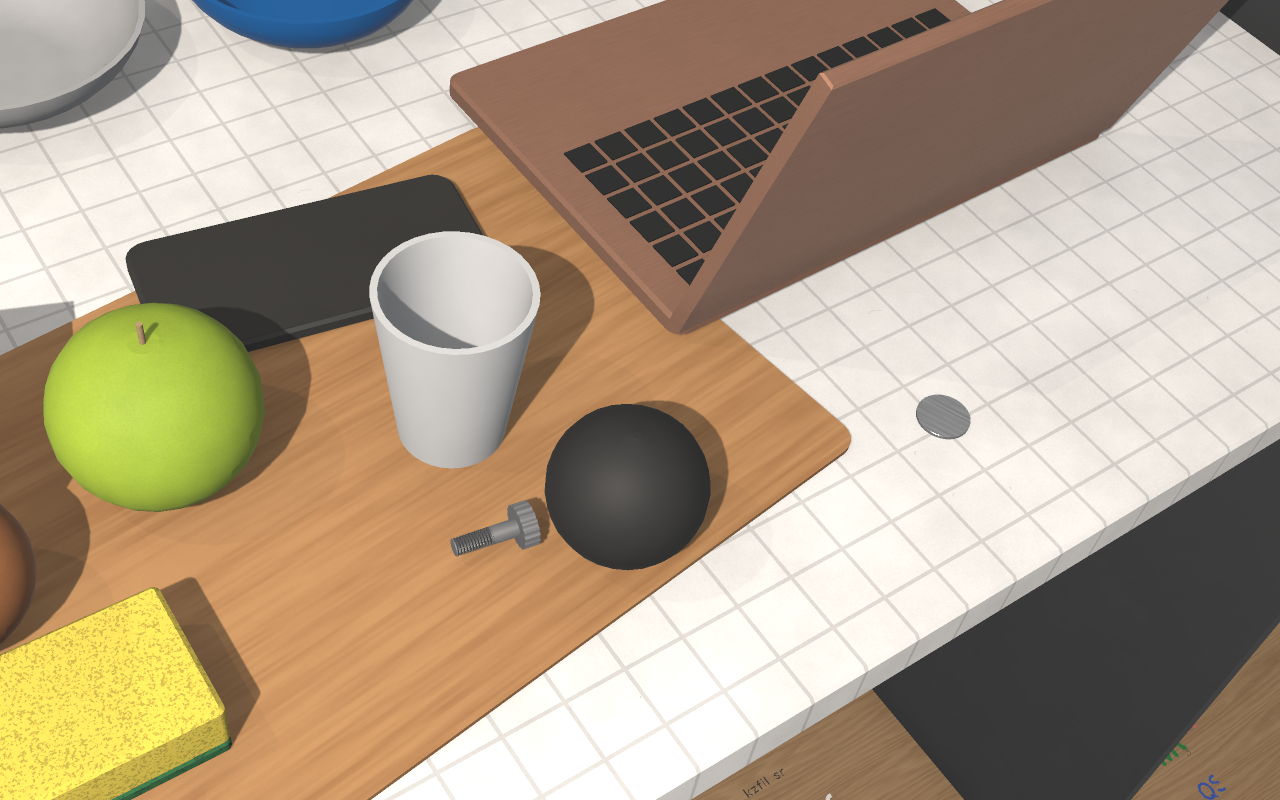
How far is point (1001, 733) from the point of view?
1.45 m

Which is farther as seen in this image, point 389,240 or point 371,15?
point 371,15

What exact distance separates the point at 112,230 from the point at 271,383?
125mm

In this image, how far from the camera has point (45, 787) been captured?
0.50 m

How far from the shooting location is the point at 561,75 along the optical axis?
2.627 feet

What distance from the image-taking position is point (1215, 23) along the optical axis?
92.9 cm

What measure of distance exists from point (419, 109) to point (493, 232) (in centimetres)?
10.1

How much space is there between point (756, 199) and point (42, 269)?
0.33 m

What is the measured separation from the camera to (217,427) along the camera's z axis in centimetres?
57.1

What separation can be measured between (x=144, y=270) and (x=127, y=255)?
13mm

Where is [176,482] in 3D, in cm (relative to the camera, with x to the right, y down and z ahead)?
(-17.6, 3.1, 57.2)

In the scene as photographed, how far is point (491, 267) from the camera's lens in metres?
0.62

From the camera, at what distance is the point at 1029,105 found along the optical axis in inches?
27.58

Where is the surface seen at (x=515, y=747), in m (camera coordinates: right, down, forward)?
(-0.047, 0.131, 0.566)

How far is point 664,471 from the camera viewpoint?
0.58 metres

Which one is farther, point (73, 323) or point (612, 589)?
point (73, 323)

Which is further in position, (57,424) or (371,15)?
(371,15)
